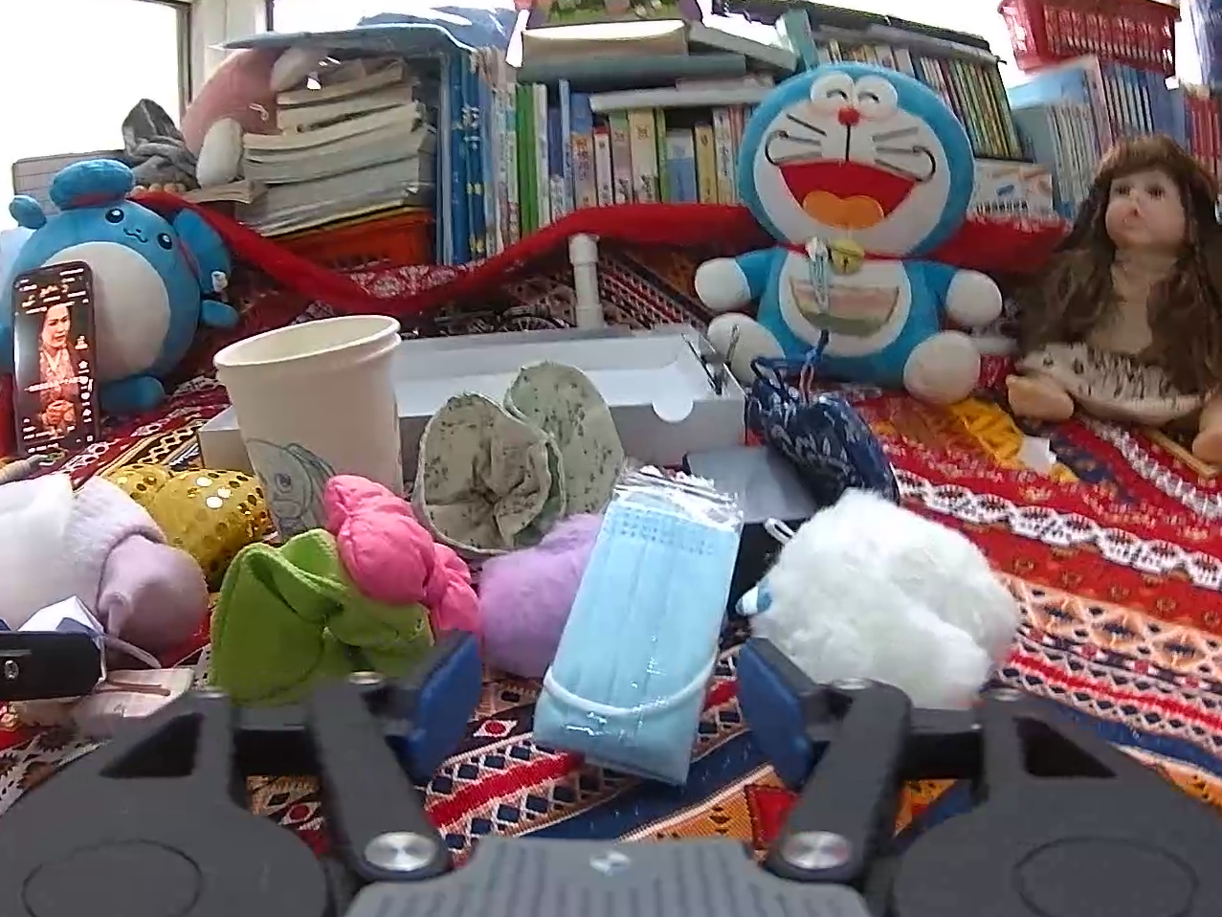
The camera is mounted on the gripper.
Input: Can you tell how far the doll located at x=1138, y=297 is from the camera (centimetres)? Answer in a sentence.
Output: Along the camera's viewing axis, the doll located at x=1138, y=297 is 39.3 cm out.
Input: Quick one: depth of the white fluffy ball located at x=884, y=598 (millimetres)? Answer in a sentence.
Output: The white fluffy ball located at x=884, y=598 appears at a camera distance of 171 mm.
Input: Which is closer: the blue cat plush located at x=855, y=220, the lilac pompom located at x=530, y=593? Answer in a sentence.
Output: From the camera's viewpoint, the closer of the blue cat plush located at x=855, y=220 and the lilac pompom located at x=530, y=593 is the lilac pompom.
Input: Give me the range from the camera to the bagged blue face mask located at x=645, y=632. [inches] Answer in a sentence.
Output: In this image, the depth of the bagged blue face mask located at x=645, y=632 is roughly 6.9 in.
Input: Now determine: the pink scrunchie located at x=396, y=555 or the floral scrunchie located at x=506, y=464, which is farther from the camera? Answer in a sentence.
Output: When the pink scrunchie located at x=396, y=555 and the floral scrunchie located at x=506, y=464 are compared by camera distance, the farther is the floral scrunchie.
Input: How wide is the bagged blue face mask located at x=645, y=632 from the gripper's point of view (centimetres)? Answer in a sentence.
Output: To grasp the bagged blue face mask located at x=645, y=632, the gripper must open about 3.8 cm.
